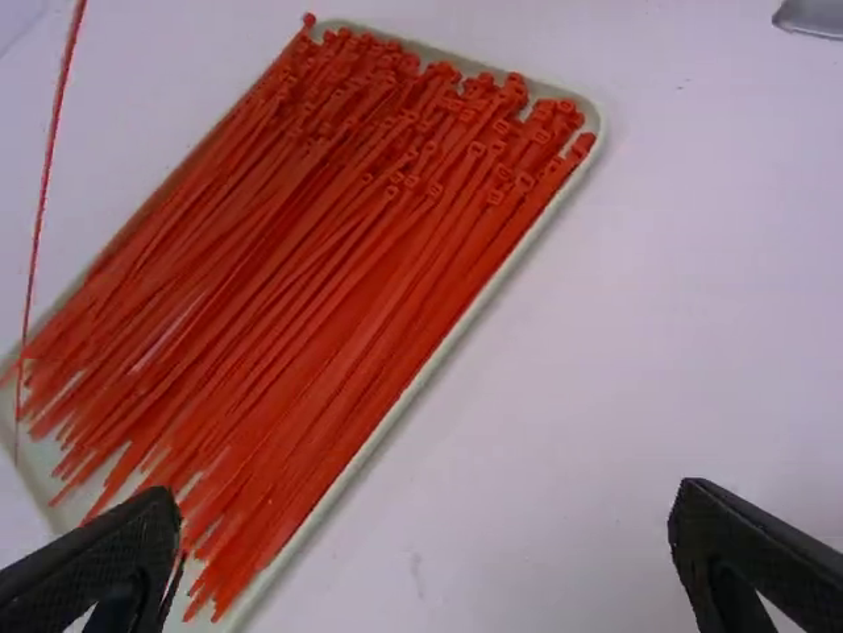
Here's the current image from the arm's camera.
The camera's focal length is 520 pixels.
Counting only the direction the gripper points, the white shallow plastic dish located at (36, 458) is ahead of the jaw tips by one hundred eighty-one millimetres.
The side offset from the fingertips to the white shallow plastic dish located at (36, 458) works out to two hundred forty-five millimetres to the left.
